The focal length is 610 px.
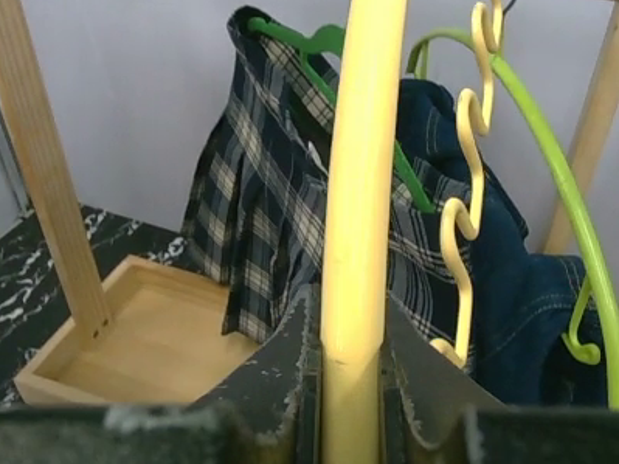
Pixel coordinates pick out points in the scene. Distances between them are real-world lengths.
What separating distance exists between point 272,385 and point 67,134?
99.3 centimetres

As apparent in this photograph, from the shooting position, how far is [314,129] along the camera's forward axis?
547mm

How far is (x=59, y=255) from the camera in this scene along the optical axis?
2.377 feet

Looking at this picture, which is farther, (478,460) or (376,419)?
(376,419)

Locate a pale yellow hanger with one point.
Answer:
(368, 123)

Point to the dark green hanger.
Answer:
(315, 47)

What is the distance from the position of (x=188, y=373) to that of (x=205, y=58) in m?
0.41

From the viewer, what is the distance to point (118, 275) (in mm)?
884

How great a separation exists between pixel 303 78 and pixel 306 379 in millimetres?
483

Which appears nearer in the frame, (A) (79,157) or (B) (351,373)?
(B) (351,373)

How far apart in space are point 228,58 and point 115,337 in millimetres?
406

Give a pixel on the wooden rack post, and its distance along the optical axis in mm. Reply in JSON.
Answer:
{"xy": [27, 138], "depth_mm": 629}

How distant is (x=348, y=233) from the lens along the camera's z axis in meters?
0.10

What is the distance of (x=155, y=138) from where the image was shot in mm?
914

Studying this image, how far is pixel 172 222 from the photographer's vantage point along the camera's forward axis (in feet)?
3.37

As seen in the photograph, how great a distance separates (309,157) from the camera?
1.647 ft

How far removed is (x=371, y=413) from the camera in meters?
0.10

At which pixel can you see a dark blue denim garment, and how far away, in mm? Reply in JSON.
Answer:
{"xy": [515, 294], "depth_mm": 379}

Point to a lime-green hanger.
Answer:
(562, 185)

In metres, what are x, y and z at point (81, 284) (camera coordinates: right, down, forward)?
(-0.282, 0.065, 0.778)

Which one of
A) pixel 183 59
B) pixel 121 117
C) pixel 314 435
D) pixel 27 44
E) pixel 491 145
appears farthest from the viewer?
pixel 121 117

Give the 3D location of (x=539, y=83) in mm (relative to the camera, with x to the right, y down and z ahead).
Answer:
(247, -160, 632)
